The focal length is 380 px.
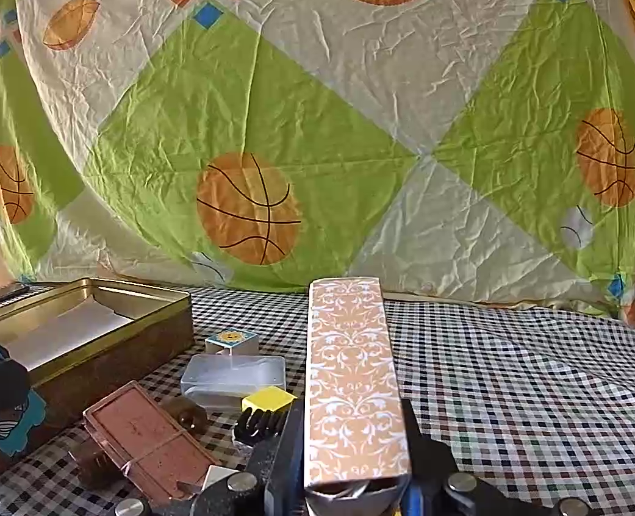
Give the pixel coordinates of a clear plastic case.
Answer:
(233, 374)

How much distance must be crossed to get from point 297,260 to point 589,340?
0.410 metres

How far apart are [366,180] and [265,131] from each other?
154 millimetres

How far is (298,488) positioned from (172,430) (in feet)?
0.446

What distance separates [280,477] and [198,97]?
0.536 m

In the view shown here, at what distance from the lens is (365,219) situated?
1.651ft

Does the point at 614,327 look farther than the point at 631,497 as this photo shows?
Yes

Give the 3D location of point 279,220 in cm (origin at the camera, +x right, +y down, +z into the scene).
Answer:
(-5.3, -5.2, 51.5)

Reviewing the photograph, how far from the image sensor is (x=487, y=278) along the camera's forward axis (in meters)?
0.497

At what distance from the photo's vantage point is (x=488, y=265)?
0.493 metres

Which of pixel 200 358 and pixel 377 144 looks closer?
pixel 200 358

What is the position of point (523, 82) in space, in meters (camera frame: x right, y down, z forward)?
(0.288, -0.270, 0.445)

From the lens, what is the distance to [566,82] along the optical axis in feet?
1.423

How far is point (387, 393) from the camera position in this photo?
9.0 cm

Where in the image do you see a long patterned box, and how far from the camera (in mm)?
(354, 382), 94 mm

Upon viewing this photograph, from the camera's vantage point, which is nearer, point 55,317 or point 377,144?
point 55,317

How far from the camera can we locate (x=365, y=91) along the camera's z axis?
1.561 feet

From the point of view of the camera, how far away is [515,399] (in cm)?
26.7

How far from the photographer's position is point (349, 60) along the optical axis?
1.544 feet
